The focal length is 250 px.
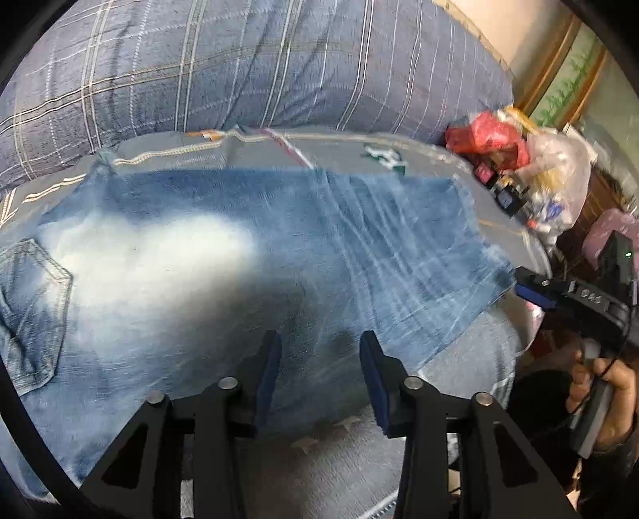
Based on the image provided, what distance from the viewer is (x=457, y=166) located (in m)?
0.44

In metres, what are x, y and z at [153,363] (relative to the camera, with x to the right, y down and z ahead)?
(-0.090, 0.050, 0.106)

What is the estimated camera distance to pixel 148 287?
12.3 centimetres

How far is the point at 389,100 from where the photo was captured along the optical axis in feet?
1.34

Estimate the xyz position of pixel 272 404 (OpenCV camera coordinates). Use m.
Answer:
(-0.025, 0.073, 0.120)

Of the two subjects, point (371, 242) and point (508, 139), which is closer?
point (371, 242)

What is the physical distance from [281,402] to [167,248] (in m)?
0.12

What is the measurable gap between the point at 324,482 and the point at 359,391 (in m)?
0.06

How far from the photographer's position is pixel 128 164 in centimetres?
19.1

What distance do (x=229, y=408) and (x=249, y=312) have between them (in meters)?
0.08

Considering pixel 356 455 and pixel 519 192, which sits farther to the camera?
pixel 519 192

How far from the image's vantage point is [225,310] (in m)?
0.14

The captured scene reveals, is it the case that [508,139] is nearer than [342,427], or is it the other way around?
[342,427]

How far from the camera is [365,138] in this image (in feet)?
1.22

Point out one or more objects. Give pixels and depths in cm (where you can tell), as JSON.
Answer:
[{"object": "pants", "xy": [208, 256], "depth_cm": 14.9}, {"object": "back pocket", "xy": [34, 304]}, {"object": "grey bedspread", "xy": [344, 148], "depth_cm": 31.1}]

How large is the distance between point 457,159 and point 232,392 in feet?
2.12

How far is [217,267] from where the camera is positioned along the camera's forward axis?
5.80 inches

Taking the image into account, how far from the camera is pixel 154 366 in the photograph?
0.10 m
